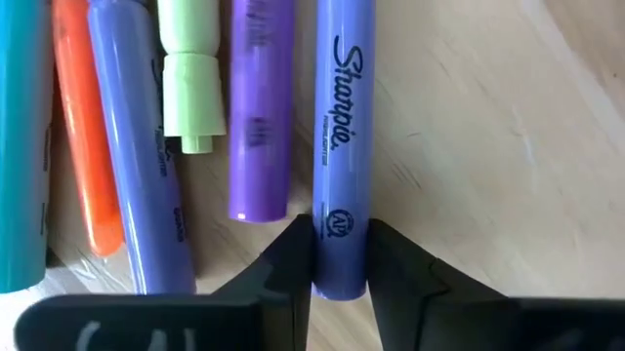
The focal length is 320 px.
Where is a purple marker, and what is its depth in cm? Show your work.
Pixel: (120, 20)
Endpoints: (111, 151), (164, 142)
Apparent span = sqrt((164 - 111)^2 + (151 - 142)^2) = 54 px
True span: about 1.6 cm
Depth = focal length * true span / apparent span = 320 * 1.6 / 54 = 9.5 cm
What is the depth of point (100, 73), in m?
0.09
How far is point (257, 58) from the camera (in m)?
0.09
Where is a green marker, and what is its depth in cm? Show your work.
Pixel: (187, 16)
Endpoints: (163, 77), (219, 75)
Apparent span = sqrt((219 - 163)^2 + (77 - 75)^2) = 56 px
True span: about 1.6 cm
Depth = focal length * true span / apparent span = 320 * 1.6 / 56 = 9.1 cm
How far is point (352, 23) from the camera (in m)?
0.08
